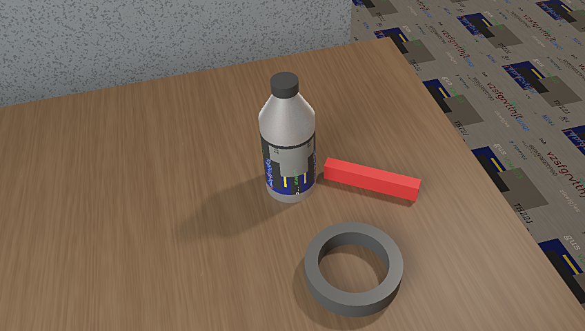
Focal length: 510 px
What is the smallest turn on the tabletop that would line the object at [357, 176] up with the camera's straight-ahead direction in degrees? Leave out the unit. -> 66
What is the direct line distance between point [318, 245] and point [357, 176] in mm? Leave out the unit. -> 118
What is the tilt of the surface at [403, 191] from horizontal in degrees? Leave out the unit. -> 90
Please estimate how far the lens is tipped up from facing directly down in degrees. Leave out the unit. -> 44
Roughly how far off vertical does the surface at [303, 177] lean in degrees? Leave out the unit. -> 0
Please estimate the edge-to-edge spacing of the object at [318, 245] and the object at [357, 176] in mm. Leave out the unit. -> 71
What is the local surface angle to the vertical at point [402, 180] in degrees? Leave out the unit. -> 90
